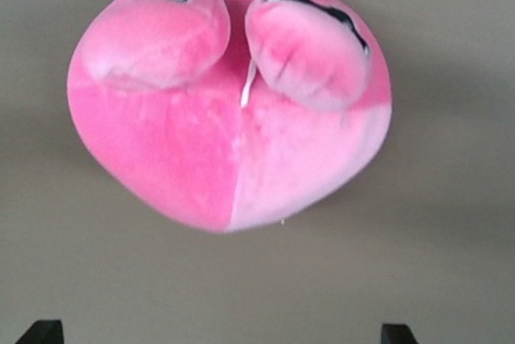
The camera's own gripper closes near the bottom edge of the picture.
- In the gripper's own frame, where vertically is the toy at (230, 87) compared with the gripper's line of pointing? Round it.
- up 7 cm
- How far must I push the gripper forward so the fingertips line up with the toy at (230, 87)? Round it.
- 8 cm
